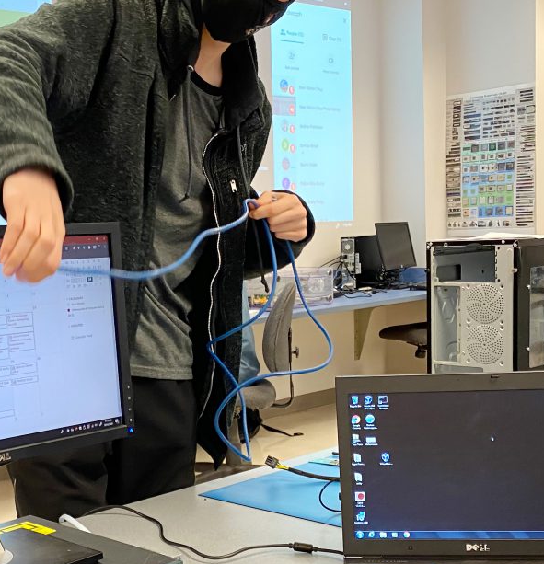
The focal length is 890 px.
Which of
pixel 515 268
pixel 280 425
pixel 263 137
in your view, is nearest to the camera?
pixel 263 137

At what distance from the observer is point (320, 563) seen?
1.14 metres

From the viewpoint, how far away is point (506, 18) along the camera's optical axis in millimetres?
5569

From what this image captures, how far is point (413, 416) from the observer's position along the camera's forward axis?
1142 millimetres

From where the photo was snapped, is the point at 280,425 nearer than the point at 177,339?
No

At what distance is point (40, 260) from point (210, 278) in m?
0.58

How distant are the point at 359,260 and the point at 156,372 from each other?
4210 millimetres

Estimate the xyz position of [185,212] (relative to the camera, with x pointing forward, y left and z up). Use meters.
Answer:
(1.46, 0.14, 0.11)

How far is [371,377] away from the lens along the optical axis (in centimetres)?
115

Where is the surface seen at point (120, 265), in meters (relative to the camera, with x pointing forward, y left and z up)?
(1.14, 0.19, 0.02)

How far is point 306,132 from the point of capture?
214 inches

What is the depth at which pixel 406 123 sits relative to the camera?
5.84m

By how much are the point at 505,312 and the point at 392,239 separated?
365 cm

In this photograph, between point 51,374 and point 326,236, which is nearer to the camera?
point 51,374

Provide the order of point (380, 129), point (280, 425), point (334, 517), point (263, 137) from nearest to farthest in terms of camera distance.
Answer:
point (334, 517)
point (263, 137)
point (280, 425)
point (380, 129)

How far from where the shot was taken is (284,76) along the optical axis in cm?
528

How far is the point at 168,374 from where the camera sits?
142cm

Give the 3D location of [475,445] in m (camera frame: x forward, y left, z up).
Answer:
(1.13, -0.26, -0.21)

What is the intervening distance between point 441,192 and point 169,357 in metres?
4.71

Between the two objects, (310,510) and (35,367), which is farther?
(310,510)

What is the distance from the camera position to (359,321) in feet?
18.8

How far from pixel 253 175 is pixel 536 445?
2.46 feet

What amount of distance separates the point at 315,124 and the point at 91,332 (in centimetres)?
451
